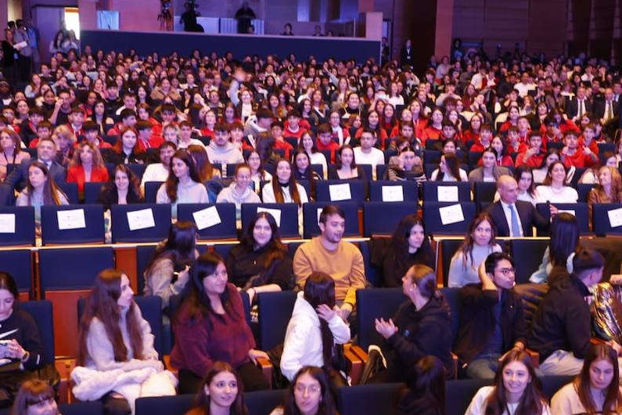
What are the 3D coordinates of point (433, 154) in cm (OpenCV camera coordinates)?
(133, -57, 914)

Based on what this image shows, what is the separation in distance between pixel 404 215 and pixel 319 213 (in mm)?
648

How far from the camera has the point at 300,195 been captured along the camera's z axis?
6921mm

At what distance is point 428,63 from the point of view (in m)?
19.9

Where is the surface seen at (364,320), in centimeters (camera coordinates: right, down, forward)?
(31, 65, 482)

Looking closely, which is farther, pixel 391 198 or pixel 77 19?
pixel 77 19

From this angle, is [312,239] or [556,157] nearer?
[312,239]

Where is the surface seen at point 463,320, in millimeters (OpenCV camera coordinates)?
(861, 638, 4679)

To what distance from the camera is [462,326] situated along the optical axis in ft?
15.4

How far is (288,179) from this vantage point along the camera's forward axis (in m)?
6.87

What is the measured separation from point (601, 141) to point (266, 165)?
5868 mm

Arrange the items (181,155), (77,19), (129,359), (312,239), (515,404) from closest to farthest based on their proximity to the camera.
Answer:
(515,404), (129,359), (312,239), (181,155), (77,19)

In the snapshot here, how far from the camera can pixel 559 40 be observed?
23.6m

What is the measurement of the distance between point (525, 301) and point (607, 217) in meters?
2.23

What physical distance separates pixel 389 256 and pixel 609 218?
2.15m

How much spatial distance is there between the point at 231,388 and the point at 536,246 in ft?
10.00

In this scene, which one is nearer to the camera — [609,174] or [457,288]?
[457,288]

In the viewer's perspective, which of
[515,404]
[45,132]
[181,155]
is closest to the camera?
[515,404]

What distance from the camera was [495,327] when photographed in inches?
181

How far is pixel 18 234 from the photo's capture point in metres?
6.01

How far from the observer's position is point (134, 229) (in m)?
6.03

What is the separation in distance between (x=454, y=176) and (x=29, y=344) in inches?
183

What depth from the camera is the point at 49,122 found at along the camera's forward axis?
364 inches
